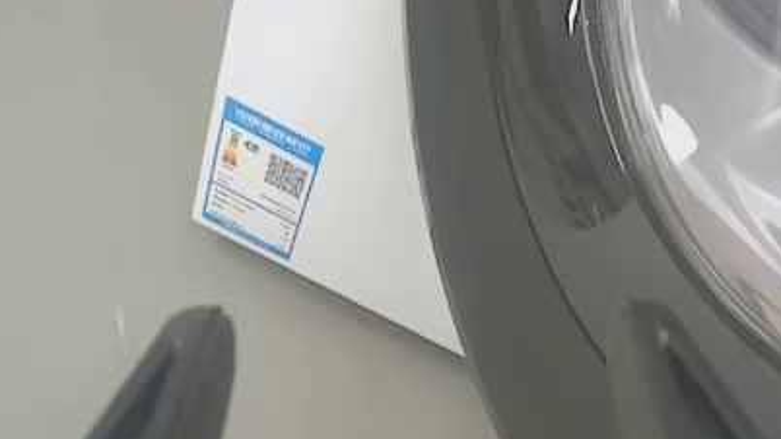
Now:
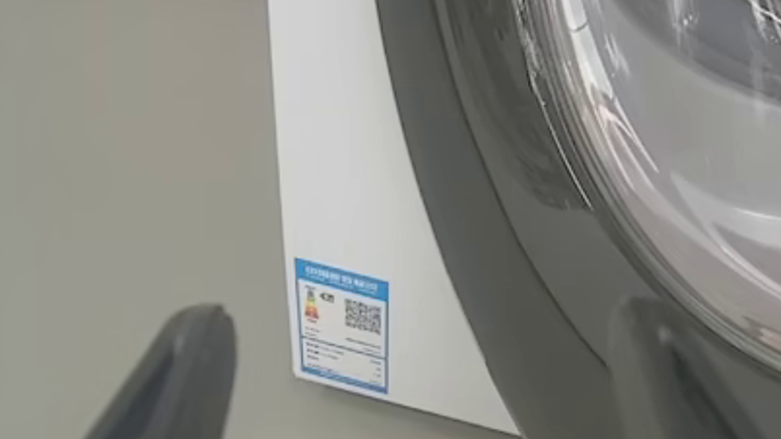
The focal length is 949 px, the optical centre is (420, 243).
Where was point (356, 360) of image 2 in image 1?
[265, 219]
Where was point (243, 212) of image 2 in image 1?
[164, 31]
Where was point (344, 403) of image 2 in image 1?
[239, 258]
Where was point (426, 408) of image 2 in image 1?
[331, 288]
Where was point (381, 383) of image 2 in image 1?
[286, 249]
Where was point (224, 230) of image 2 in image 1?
[139, 45]
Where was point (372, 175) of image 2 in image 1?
[337, 37]
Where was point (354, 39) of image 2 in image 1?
out of view
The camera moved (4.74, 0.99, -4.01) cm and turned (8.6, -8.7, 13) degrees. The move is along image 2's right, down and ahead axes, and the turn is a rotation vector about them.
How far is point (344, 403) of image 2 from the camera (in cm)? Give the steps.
In image 1: (239, 258)
Lens distortion: small
Corrected for the turn = (239, 258) rotated by (-8.6, 8.7, -13) degrees = (407, 424)
Disparity in x = 407 - 344 = 63 px
Pixels from centre = 407 - 420 = -13 px
Depth = (focal length × move right - pixels from centre × move ahead) / disparity = (949 × 4.74 - (-13) × (-4.01)) / 63 = (4498.26 - 52.13) / 63 = 4446.13 / 63 = 70.6 cm
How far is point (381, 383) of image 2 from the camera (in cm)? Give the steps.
In image 1: (286, 249)
Lens distortion: small
Corrected for the turn = (286, 249) rotated by (-8.6, 8.7, -13) degrees = (450, 405)
Disparity in x = 450 - 381 = 69 px
Pixels from centre = 450 - 420 = 30 px
Depth = (focal length × move right - pixels from centre × move ahead) / disparity = (949 × 4.74 - 30 × (-4.01)) / 69 = (4498.26 - (-120.3)) / 69 = 4618.56 / 69 = 66.9 cm
